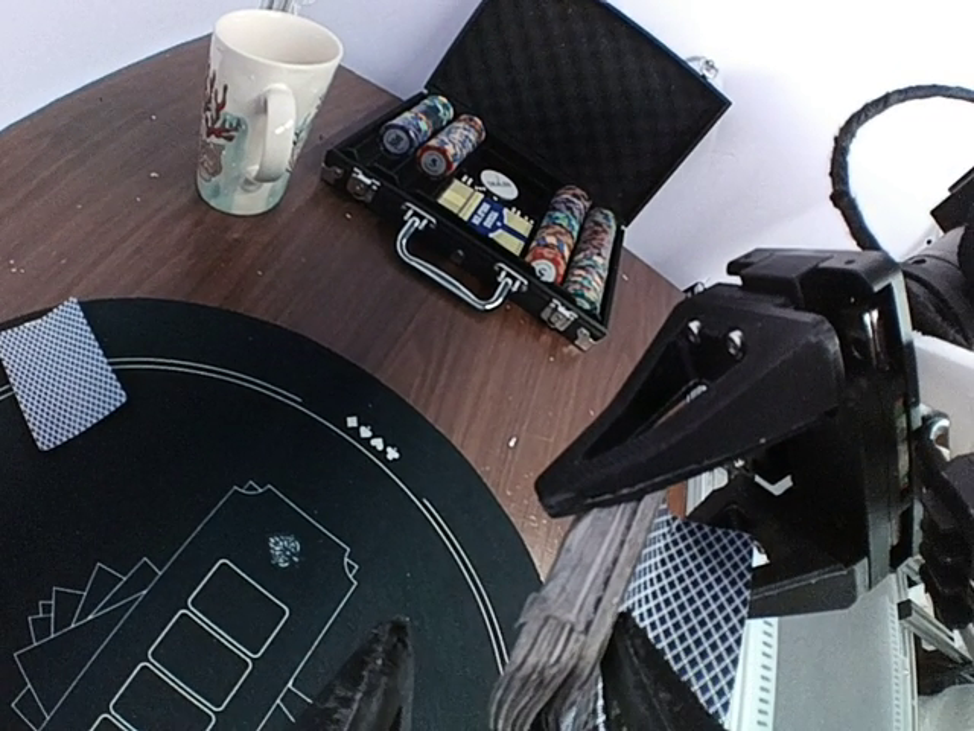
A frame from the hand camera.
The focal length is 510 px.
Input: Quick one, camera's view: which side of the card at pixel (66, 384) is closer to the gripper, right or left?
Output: right
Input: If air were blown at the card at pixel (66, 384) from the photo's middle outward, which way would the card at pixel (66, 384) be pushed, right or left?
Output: left
